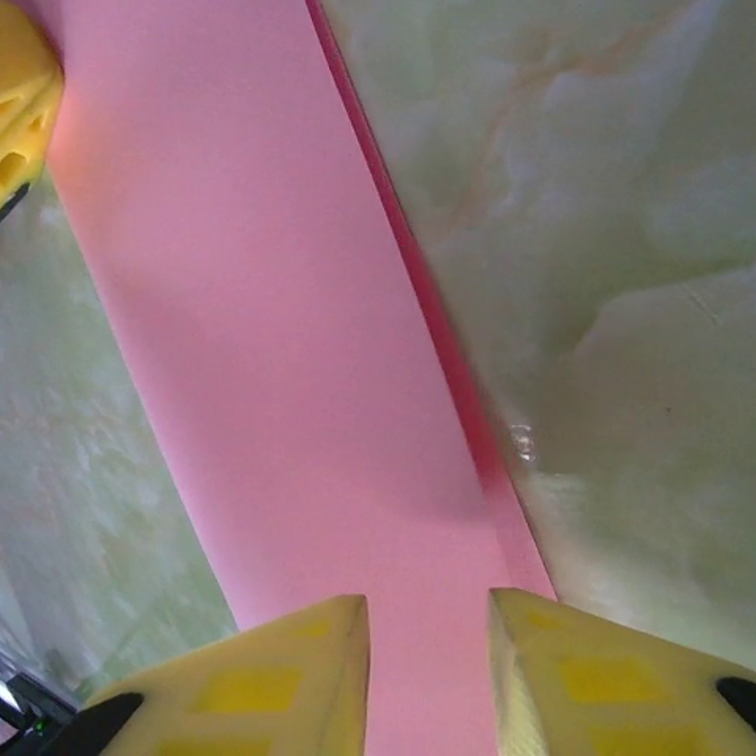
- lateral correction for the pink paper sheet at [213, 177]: Left.
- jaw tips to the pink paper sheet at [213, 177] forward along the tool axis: 2.1 in.
